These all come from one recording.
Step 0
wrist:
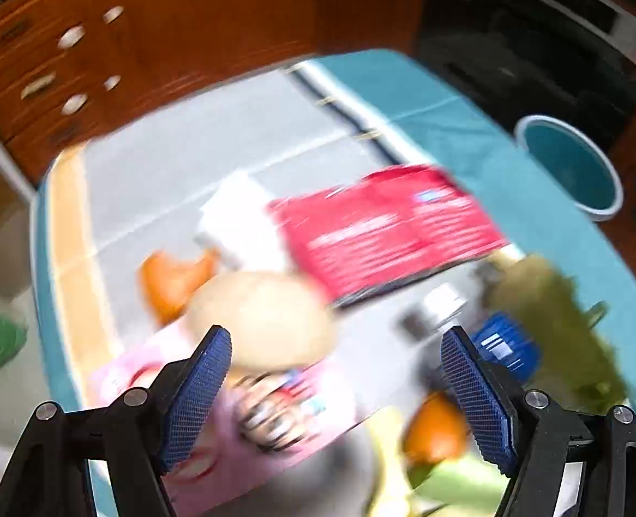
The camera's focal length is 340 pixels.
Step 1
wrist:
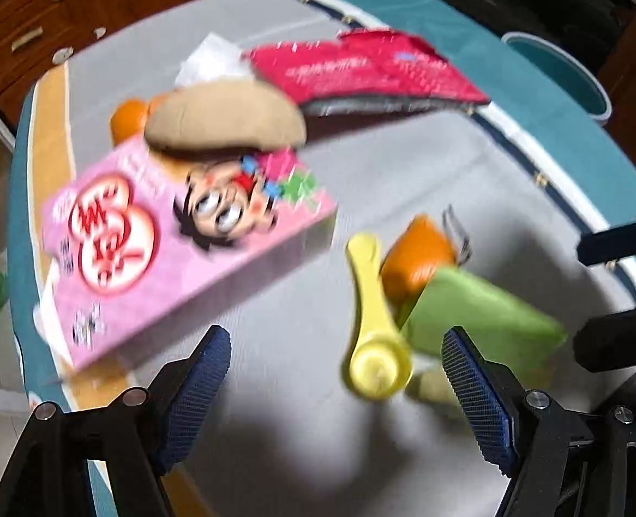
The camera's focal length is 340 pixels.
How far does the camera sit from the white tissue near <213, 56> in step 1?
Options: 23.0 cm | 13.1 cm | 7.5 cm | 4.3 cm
23.0 cm
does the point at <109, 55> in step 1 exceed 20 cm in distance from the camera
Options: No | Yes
Yes
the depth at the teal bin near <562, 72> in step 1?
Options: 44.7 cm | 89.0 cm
44.7 cm
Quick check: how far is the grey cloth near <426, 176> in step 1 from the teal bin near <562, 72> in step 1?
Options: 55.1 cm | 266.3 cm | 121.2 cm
55.1 cm
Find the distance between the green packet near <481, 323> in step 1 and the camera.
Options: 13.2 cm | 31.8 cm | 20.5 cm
13.2 cm
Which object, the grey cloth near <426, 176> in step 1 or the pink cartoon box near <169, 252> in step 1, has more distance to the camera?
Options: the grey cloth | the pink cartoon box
the grey cloth
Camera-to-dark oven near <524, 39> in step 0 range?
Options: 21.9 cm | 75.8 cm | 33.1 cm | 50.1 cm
50.1 cm
